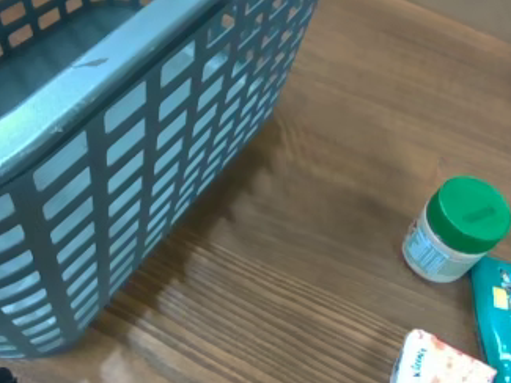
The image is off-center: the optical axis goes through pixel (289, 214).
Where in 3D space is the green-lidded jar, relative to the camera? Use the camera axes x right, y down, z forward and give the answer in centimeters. (14.2, 0.7, 41.1)
